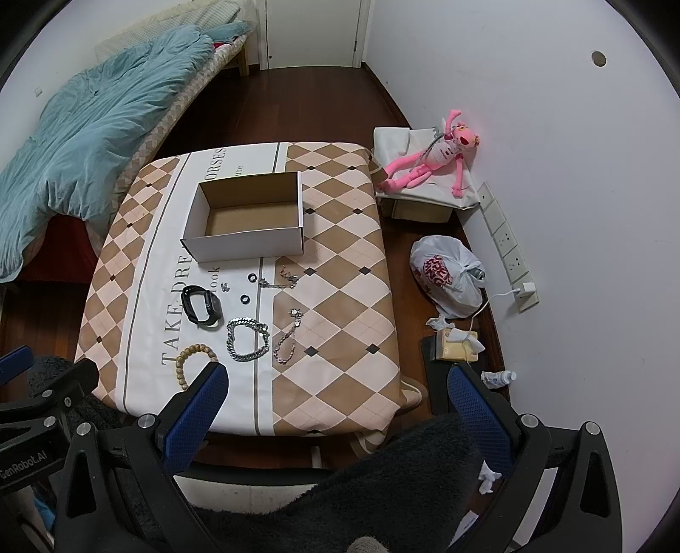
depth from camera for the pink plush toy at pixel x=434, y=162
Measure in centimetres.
Roughly 84.4 cm from the viewpoint.

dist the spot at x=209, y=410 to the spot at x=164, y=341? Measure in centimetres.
Just about 32.5 cm.

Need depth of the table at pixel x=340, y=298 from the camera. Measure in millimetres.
Around 384 mm.

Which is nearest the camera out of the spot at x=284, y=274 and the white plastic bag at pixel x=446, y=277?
The spot at x=284, y=274, I think.

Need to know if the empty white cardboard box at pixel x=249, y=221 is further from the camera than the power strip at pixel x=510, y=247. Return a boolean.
False

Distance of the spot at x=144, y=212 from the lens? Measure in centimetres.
42.7 cm, roughly.

